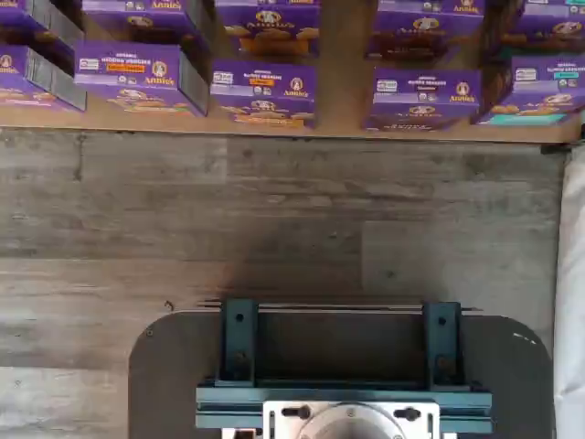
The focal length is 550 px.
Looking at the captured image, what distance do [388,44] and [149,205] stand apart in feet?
1.653

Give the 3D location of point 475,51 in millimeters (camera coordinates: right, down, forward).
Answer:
(290, -293, 916)

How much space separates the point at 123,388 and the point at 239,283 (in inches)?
11.10

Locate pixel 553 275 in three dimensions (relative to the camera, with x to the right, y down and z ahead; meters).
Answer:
(0.452, 0.082, 0.990)

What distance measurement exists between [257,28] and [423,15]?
23.7 cm

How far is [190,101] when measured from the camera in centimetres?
81.5

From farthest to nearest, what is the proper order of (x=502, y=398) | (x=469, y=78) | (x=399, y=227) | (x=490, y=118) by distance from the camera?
(x=399, y=227) → (x=490, y=118) → (x=469, y=78) → (x=502, y=398)

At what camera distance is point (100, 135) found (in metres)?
1.013

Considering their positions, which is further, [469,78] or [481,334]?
[469,78]

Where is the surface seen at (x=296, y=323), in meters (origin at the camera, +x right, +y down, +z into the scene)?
(-0.004, 0.115, 0.674)

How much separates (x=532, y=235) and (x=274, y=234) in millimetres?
462

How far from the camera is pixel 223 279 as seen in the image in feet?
3.303

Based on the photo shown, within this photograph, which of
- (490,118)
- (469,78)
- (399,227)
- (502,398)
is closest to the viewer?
(502,398)

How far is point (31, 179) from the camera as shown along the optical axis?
1017 millimetres

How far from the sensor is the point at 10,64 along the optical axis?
2.399 ft

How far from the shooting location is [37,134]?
1.015 meters

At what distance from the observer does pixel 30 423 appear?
101.3 cm

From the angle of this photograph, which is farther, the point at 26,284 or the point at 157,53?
the point at 26,284

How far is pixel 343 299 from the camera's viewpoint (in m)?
1.001

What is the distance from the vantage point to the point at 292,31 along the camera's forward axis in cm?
80.8

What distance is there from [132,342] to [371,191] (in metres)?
0.516

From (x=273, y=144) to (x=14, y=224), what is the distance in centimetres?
49.8
